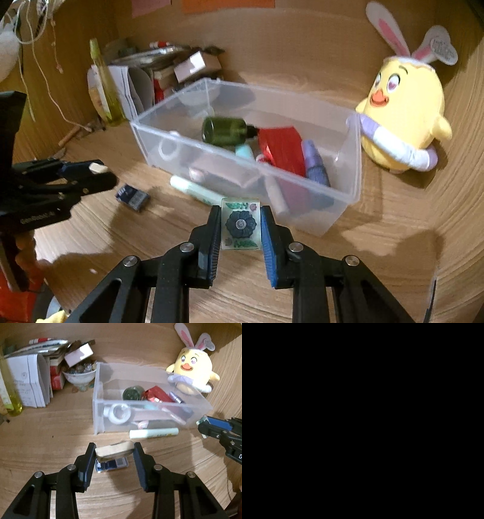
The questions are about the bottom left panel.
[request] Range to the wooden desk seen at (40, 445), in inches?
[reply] 6.6 inches
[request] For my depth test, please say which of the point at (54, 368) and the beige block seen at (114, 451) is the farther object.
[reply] the point at (54, 368)
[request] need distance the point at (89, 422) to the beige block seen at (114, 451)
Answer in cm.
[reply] 13.1 centimeters
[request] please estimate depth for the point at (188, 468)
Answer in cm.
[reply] 17.7 centimeters
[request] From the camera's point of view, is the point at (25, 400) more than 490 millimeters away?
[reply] nope
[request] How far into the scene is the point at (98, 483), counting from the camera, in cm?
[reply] 14.5 centimeters
